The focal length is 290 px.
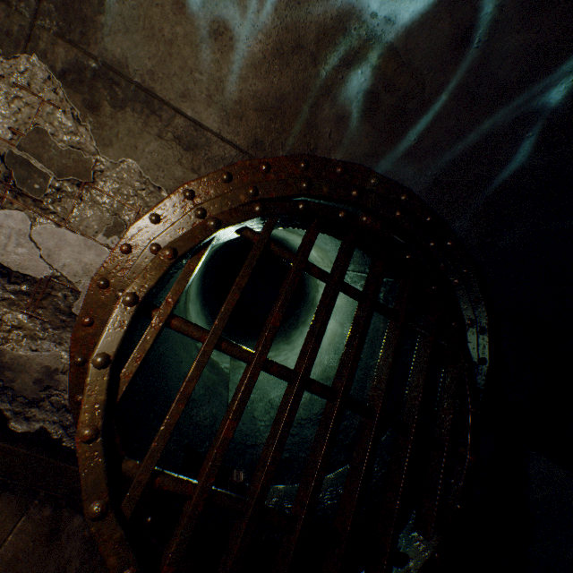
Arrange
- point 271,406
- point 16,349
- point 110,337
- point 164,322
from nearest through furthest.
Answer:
point 110,337
point 164,322
point 16,349
point 271,406

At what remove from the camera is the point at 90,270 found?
1982mm

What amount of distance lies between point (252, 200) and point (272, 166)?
269 millimetres

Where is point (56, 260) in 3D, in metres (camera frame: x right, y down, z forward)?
(-1.55, -0.18, 1.94)

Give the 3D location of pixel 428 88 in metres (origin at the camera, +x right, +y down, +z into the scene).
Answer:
(0.85, -1.19, 1.72)

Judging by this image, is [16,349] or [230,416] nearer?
[230,416]

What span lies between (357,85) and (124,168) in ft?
5.22

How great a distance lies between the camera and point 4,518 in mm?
1816

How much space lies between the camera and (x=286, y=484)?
2.71m

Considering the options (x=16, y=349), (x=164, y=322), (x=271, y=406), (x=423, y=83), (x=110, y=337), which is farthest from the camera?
(x=271, y=406)

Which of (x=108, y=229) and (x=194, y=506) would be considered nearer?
(x=194, y=506)

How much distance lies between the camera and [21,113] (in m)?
1.77

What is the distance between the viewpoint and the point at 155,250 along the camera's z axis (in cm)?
173

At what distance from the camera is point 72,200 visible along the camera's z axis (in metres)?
1.90

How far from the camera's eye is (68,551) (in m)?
1.86

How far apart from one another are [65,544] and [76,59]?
121 inches

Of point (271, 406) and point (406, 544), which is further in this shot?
point (271, 406)

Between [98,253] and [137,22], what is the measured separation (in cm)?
141

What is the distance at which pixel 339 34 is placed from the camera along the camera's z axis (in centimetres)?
163

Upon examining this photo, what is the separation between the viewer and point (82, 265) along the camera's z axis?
1969mm

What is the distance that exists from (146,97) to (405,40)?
1.58 m

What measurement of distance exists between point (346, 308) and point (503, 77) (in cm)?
350

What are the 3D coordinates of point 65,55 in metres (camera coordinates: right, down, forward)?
(-1.33, -1.39, 1.72)
